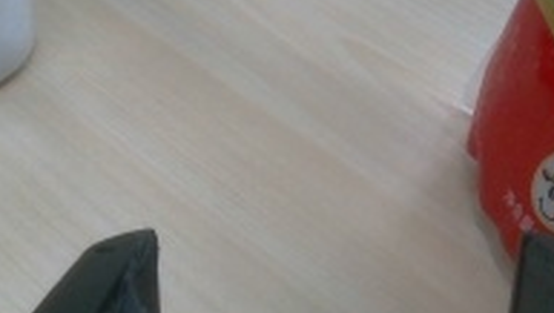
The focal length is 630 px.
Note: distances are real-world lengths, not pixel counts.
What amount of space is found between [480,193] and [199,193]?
0.301 feet

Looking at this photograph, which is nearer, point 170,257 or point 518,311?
point 518,311

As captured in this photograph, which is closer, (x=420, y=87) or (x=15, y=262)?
(x=15, y=262)

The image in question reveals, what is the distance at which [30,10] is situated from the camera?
0.227 meters

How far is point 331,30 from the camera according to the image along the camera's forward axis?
28.2 cm

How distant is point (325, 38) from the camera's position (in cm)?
27.6

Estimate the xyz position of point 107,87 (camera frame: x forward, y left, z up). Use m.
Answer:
(0.228, 0.061, 0.024)

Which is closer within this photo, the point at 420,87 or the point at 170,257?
the point at 170,257

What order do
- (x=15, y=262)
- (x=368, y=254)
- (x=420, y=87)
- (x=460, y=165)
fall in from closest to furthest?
1. (x=15, y=262)
2. (x=368, y=254)
3. (x=460, y=165)
4. (x=420, y=87)

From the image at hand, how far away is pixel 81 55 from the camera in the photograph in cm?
23.9

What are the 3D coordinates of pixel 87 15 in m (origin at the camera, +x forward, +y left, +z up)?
(0.259, 0.076, 0.056)

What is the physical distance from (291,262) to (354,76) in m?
0.102

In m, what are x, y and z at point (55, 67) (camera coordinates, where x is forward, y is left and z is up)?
(0.232, 0.080, 0.032)

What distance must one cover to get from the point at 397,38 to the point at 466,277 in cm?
12.9

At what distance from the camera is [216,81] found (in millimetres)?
241

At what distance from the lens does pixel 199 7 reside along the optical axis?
276 millimetres

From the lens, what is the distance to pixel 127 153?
0.677 ft

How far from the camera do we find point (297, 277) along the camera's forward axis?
182 millimetres

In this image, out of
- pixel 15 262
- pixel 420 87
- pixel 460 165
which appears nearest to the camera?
pixel 15 262

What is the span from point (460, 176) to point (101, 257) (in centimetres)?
16.7

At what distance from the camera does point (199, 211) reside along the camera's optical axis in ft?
0.637

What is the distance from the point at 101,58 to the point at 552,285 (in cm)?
19.3

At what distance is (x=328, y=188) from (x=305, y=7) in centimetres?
11.2
